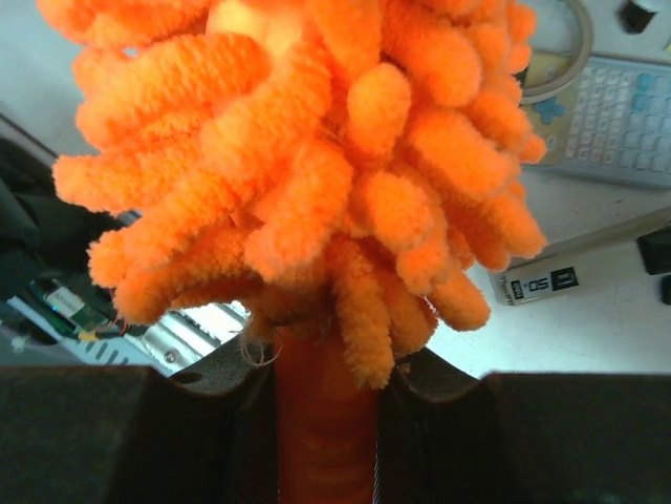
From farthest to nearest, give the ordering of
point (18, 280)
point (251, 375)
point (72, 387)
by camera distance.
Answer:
1. point (18, 280)
2. point (251, 375)
3. point (72, 387)

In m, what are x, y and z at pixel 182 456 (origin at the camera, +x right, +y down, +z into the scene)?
(-0.016, 0.020, 0.042)

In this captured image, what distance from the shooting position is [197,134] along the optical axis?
2.53 inches

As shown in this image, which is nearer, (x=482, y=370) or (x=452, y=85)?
(x=452, y=85)

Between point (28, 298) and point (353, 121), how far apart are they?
15.84 inches

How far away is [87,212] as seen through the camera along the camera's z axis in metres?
0.329

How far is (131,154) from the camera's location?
0.064 m

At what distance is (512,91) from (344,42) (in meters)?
0.037

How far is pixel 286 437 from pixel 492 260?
0.059m

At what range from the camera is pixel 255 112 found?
0.198 feet

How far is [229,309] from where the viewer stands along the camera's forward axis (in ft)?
1.111

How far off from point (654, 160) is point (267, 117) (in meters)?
0.324

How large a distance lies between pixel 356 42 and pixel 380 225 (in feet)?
0.089

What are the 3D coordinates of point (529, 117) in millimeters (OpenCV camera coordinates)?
(138, -98, 291)

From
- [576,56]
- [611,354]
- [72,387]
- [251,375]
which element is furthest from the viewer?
[611,354]

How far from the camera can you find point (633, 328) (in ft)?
1.007

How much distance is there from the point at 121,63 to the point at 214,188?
0.075ft

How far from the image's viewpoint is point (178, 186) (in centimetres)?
6.4

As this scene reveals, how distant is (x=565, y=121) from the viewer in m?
0.288

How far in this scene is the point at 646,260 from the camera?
25.6cm

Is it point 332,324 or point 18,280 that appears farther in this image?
point 18,280

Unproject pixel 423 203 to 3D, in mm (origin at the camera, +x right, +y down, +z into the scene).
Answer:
(14, -8, 65)

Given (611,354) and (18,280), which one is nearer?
(18,280)
